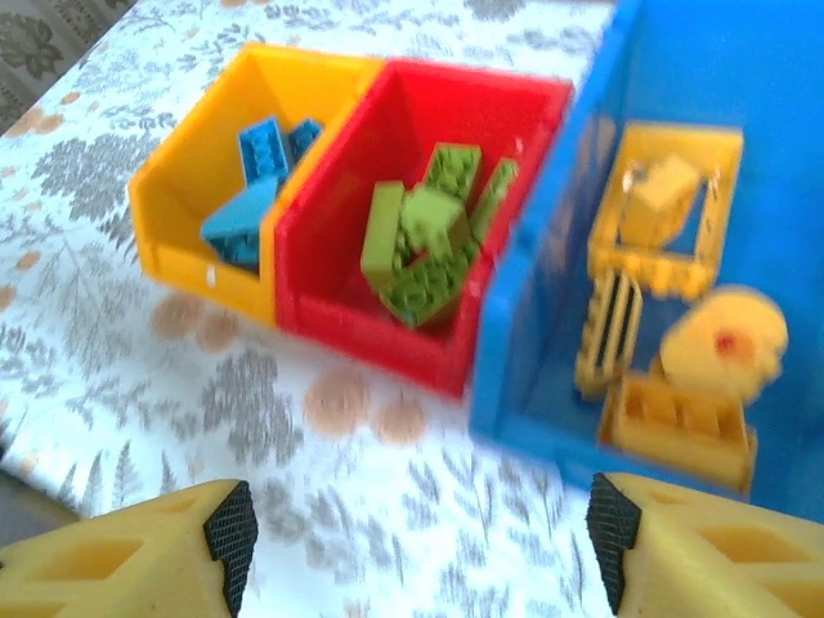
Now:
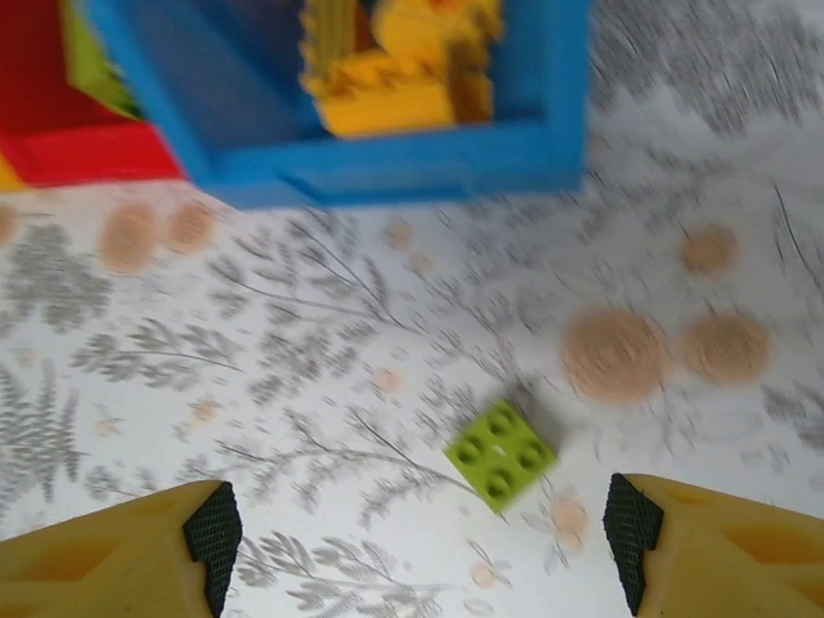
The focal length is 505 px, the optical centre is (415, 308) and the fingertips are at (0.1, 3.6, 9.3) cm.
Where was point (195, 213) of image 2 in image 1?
[411, 412]
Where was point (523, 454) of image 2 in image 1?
out of view
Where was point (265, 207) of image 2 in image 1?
[503, 454]
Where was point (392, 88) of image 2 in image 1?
[682, 422]
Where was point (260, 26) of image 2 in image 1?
[554, 310]
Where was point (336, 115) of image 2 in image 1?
[627, 430]
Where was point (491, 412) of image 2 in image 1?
out of view
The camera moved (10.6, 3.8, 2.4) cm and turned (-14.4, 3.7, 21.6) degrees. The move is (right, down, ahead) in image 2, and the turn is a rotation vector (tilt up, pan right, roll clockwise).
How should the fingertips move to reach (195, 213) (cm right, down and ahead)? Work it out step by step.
Match in image 1: (411, 412)
Lens distortion: small
Corrected for the turn = (411, 412) rotated by (14.4, -3.7, -21.6) degrees = (394, 287)
Parallax in x = 394 - 195 = 199 px
Pixels from centre = 394 - 415 = -21 px
Depth = (focal length * move right - pixels from centre * move ahead) / parallax = (505 * 10.6 - (-21) * 2.4) / 199 = (5353 - (-50.4)) / 199 = 5403.4 / 199 = 27.2 cm
Right of the camera: about -12.0 cm
Down from the camera: about -5.2 cm
From the fingertips = (right, down, depth) - fingertips = (-12.0, -5.2, 27.2) - (0.1, 3.6, 9.3) = (-12.1, -8.8, 17.9) cm
Between the fingers? no
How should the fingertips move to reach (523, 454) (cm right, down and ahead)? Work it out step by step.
Match in image 1: out of view, so can't triangulate
Depth by eye: about 18.5 cm
Right of the camera = (x - centre x) * depth / focal length = (523 - 415) * 18.5 / 505 = 4.0 cm
Down from the camera = (y - centre y) * depth / focal length = (454 - 308) * 18.5 / 505 = 5.3 cm
From the fingertips = (right, down, depth) - fingertips = (4.0, 5.3, 18.5) - (0.1, 3.6, 9.3) = (3.9, 1.7, 9.2) cm
Between the fingers? no
